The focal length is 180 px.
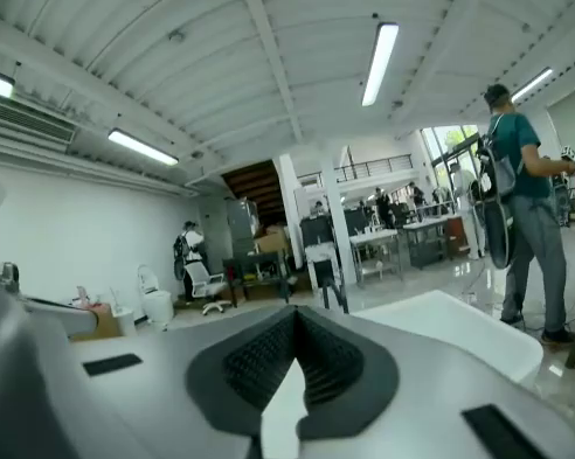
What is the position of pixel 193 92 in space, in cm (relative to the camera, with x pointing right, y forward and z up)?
(-115.7, 164.4, 161.1)

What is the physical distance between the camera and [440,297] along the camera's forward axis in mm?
756

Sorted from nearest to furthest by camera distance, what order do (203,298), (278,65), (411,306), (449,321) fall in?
(449,321) < (411,306) < (278,65) < (203,298)

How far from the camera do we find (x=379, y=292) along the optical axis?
2343 millimetres

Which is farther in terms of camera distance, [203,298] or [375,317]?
[203,298]

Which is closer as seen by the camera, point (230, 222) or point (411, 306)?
point (411, 306)

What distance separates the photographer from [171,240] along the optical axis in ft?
12.629

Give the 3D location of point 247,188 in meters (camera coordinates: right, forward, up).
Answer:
(-1.003, 4.246, 1.004)

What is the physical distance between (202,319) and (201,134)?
118.90 inches

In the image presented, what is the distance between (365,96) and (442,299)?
7.411 ft

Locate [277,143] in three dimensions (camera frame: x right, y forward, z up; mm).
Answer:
(-205, 3154, 1654)

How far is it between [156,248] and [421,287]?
4.932m

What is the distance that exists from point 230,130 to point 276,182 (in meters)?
1.795

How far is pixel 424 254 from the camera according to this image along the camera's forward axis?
2.700 meters

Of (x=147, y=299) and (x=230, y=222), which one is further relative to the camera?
(x=230, y=222)

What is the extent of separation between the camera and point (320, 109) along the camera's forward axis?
233.6 centimetres

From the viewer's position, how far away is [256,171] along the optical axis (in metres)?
3.941

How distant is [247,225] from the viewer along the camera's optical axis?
361.4 centimetres

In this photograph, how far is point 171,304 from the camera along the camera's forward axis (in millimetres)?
2703

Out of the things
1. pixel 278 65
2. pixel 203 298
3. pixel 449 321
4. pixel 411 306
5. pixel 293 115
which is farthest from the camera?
pixel 203 298

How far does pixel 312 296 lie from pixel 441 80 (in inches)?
160.62

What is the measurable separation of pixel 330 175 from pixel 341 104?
1.234m

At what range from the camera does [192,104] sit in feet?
6.020
